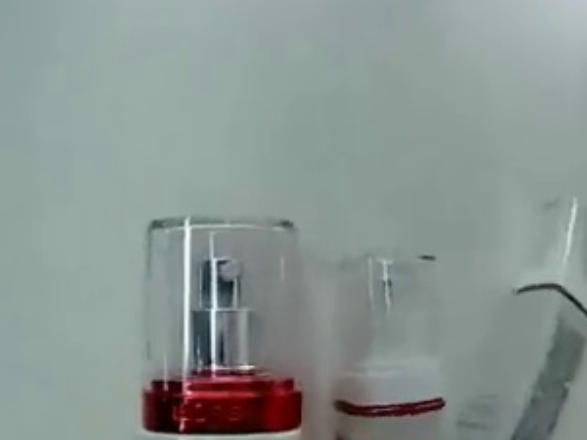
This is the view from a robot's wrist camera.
Which is the far one, pixel (32,8) or pixel (413,368)? pixel (32,8)
Give an estimate of the distance between pixel (59,327) and pixel (42,130). In cm, please. ~7.1 cm
Is distance camera to pixel (42,130) smaller than 20 cm? Reply YES or NO. YES
